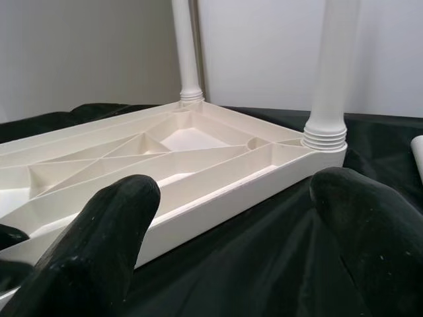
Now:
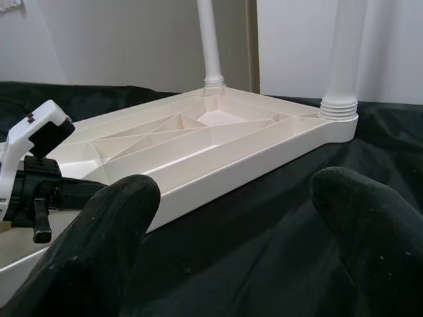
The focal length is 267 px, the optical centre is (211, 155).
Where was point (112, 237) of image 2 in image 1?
on the gripper
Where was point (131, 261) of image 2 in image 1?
on the gripper
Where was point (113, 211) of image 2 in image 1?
on the gripper
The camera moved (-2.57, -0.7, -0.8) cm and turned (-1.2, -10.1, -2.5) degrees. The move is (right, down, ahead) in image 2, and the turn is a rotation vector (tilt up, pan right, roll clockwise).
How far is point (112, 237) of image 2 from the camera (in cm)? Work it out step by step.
Match in image 1: it moves with the camera, so can't triangulate
Estimated depth ≈ 6.6 cm
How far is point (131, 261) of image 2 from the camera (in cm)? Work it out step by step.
Match in image 1: it moves with the camera, so can't triangulate
Estimated depth ≈ 7.7 cm
